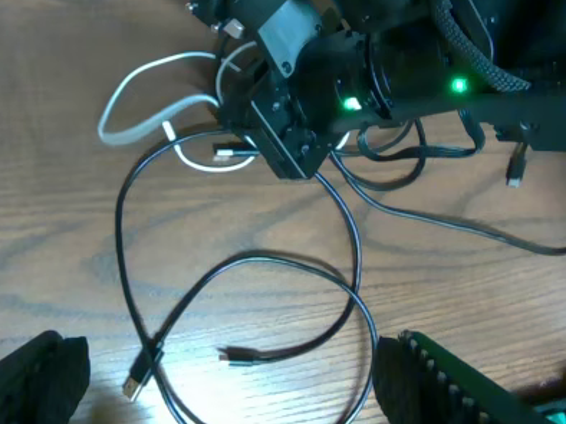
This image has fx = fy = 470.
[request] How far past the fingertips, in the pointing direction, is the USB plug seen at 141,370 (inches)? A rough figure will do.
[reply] 7 in.
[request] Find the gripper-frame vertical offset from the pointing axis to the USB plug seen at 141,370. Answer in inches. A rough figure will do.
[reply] Down: 8 in.
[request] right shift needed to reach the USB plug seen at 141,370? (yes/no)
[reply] No.
